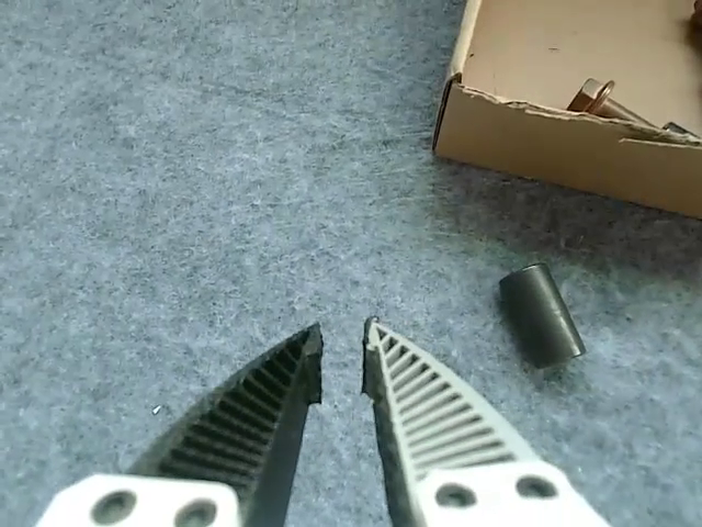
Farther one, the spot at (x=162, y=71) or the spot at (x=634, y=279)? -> the spot at (x=162, y=71)
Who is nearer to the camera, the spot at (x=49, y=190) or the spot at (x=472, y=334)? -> the spot at (x=472, y=334)
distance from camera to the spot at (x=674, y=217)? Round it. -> 19 cm
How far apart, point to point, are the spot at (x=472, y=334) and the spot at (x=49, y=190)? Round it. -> 19 cm
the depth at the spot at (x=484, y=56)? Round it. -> 22 cm
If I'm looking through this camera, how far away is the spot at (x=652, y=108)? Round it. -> 20 cm
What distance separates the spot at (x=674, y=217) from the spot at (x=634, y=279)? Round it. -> 3 cm
